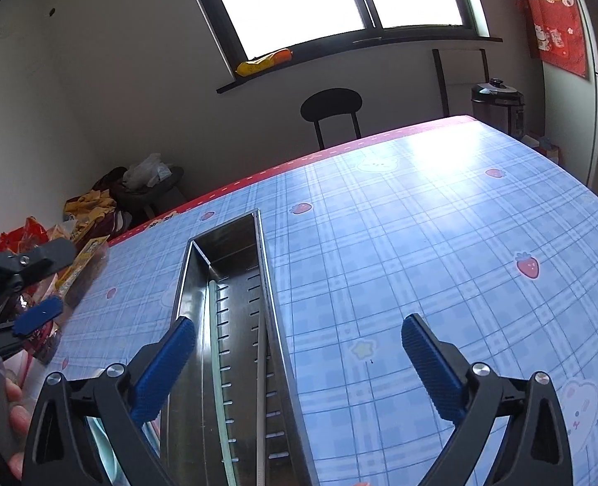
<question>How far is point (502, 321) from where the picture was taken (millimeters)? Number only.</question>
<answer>136</answer>
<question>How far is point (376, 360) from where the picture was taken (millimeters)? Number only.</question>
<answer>158</answer>
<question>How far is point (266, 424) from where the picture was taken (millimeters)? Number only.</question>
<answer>144</answer>
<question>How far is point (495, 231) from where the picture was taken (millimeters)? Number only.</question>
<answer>194</answer>
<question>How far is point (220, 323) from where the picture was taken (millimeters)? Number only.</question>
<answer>229</answer>
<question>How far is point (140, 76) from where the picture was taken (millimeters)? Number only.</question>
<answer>848</answer>
